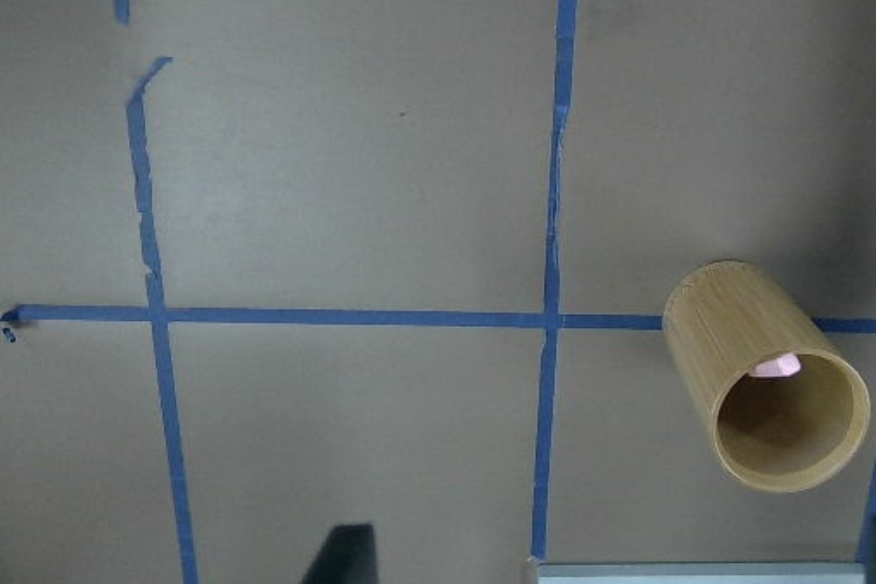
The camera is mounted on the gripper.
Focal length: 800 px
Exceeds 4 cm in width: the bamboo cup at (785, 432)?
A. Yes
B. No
A
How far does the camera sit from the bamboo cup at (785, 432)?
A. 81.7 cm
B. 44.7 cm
B
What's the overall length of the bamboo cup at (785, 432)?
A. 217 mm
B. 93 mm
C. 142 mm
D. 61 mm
C
